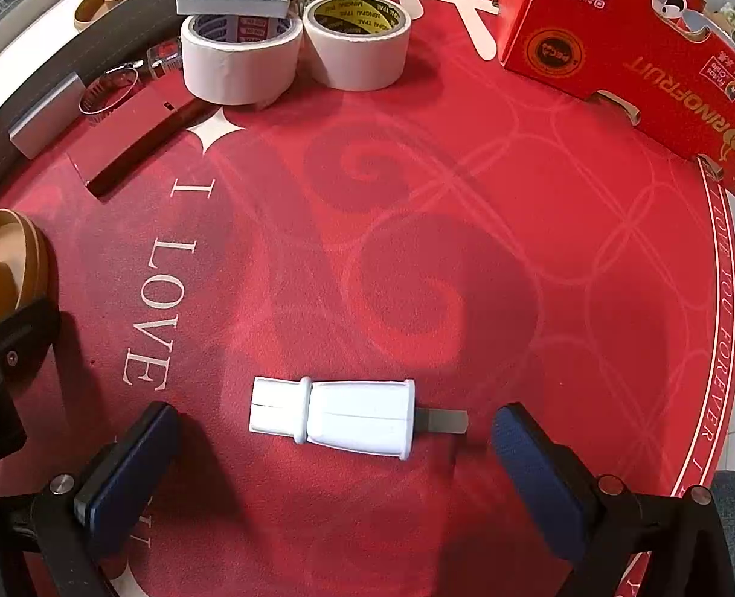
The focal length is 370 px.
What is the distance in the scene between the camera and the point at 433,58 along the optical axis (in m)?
0.164

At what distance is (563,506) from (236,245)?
127 millimetres

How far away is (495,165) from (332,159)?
0.226 ft

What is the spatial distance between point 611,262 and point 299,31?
0.540 ft

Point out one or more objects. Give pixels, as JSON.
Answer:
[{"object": "red carton", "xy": [634, 49]}]

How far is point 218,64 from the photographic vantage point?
0.114 m

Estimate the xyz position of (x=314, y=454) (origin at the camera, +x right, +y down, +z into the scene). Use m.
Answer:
(-0.016, 0.048, 0.108)

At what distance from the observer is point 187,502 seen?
9.8 centimetres

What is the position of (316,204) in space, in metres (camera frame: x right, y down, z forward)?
(-0.018, -0.034, 0.132)

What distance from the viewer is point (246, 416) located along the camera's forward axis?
4.30 inches

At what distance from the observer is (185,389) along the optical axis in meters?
0.110

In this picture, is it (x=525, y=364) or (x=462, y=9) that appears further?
(x=462, y=9)

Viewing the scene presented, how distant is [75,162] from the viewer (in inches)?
4.73

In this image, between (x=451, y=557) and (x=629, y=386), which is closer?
(x=451, y=557)

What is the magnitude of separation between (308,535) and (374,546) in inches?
0.85

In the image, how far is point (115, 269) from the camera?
11.8 centimetres

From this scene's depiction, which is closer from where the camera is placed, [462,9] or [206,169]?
[206,169]

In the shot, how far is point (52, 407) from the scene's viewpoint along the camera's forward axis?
10.0 centimetres
